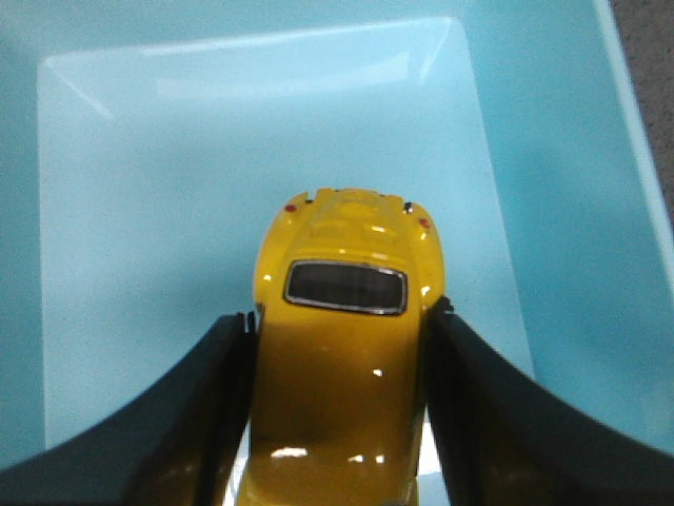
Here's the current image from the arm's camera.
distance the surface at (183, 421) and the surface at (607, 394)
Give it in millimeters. 171
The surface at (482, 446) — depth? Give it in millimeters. 84
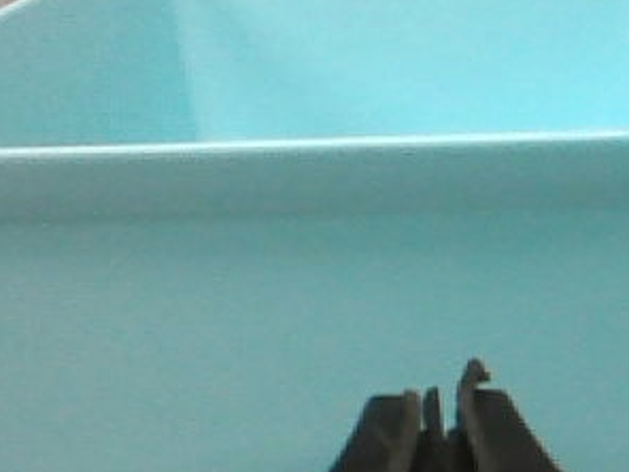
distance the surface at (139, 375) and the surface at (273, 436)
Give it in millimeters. 31
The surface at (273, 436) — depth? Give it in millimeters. 224
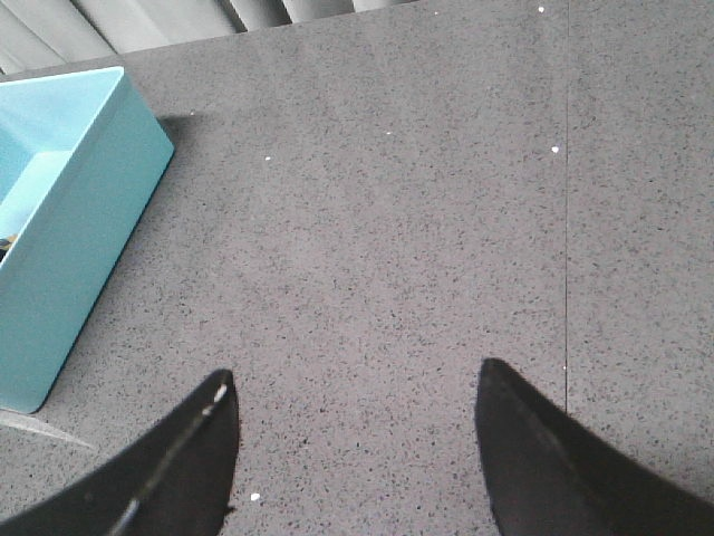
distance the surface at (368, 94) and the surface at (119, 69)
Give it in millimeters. 236
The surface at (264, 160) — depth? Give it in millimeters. 546
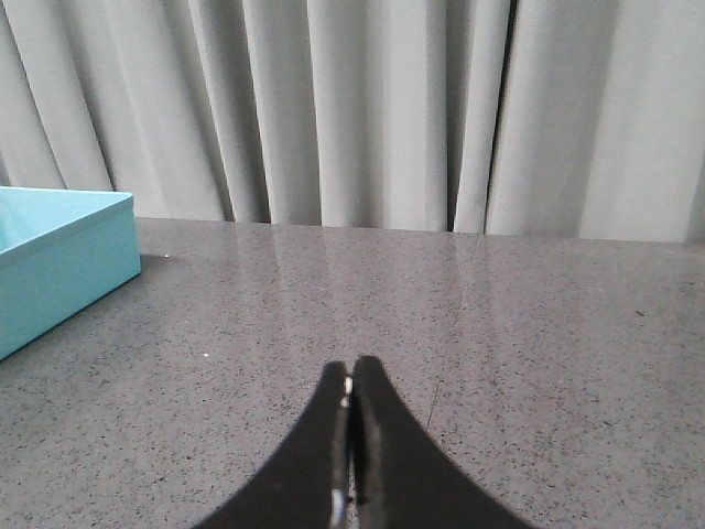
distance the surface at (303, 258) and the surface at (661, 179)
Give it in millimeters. 444
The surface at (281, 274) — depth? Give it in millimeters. 654
